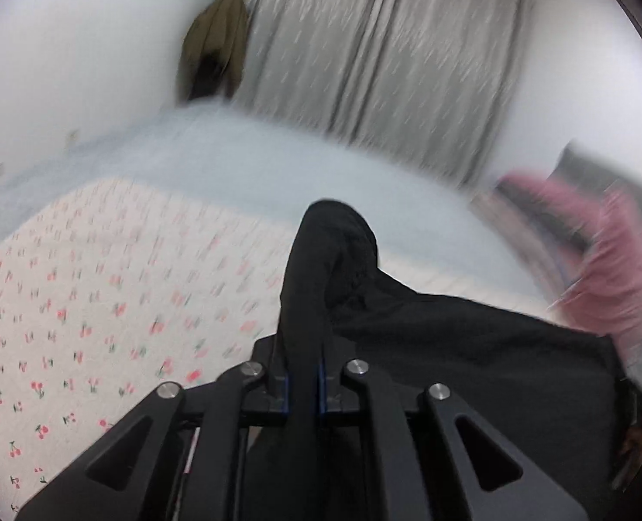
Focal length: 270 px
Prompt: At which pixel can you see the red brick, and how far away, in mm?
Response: This image doesn't seem to have a red brick in it.

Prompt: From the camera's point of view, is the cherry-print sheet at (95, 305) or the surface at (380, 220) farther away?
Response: The surface at (380, 220).

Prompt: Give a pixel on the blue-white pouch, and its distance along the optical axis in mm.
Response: I can't find the blue-white pouch in this picture.

